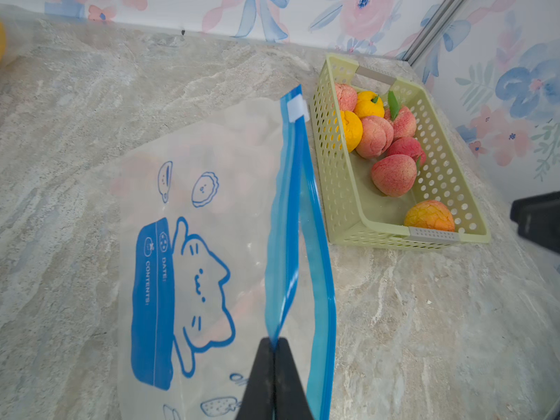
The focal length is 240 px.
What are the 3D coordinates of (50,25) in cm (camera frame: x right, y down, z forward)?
(-32.1, -24.2, 32.5)

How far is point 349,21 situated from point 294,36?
0.457ft

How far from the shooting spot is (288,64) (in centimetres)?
47.8

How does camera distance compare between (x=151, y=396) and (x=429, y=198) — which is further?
(x=429, y=198)

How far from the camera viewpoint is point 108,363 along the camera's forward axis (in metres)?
0.198

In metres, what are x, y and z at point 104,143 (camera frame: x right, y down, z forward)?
(-0.211, -0.075, 0.278)

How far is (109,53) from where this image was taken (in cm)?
33.8

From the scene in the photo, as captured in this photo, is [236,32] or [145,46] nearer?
[145,46]

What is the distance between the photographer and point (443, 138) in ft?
1.301

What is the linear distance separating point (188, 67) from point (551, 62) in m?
0.708

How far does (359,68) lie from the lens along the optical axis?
1.329ft

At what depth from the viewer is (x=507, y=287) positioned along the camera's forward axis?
41.3 cm

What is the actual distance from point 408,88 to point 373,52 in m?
0.294

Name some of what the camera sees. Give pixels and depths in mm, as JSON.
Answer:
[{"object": "peach", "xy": [394, 175], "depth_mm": 365}, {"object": "basket", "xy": [338, 174], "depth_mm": 315}]

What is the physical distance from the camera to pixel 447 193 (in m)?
0.377

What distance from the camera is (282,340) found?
90mm

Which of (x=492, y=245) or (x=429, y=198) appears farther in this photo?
(x=492, y=245)

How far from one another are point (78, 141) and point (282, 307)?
1.020 feet
